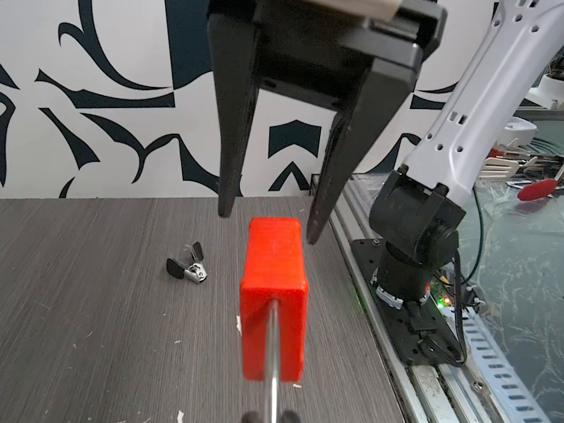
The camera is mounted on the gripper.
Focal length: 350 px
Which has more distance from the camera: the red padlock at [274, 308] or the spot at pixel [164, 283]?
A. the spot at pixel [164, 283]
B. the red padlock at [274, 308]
A

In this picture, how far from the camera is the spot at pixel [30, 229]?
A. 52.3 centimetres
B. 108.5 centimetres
A

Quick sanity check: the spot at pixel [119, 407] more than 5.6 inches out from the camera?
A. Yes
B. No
A

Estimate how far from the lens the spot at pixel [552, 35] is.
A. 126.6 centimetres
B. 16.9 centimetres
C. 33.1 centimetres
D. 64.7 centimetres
C

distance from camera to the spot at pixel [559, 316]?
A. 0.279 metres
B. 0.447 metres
B

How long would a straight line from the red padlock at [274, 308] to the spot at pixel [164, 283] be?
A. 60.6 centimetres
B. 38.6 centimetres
B

